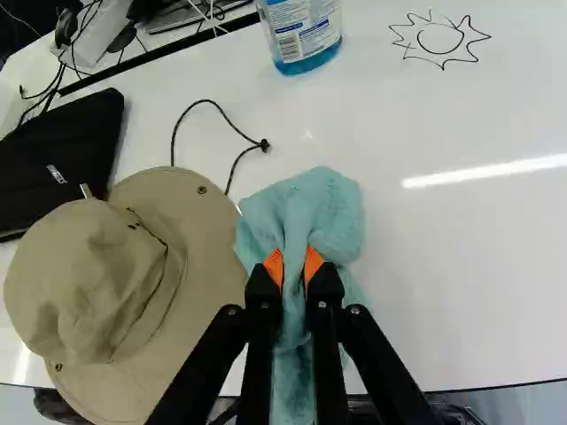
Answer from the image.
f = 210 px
Input: How far apart are the flat black case at pixel x=63, y=145 and pixel x=450, y=85 in real space, point to point?
(A) 0.306 meters
(B) 0.579 meters
(C) 0.161 meters
(D) 0.085 meters
Output: B
Input: How far apart are the green towel at pixel x=306, y=213 and pixel x=391, y=253 in real space, point to point?
(A) 0.068 meters
(B) 0.038 meters
(C) 0.124 meters
(D) 0.226 meters
Output: C
Input: How far apart are pixel x=176, y=203 and the tan hat at pixel x=97, y=274 in real space, point to point?
(A) 0.139 meters
(B) 0.030 meters
(C) 0.065 meters
Output: A
Input: How far apart are pixel x=506, y=260 and pixel x=192, y=11 in real space, point to point?
(A) 1.224 meters
(B) 0.687 meters
(C) 0.216 meters
(D) 0.386 meters
Output: B
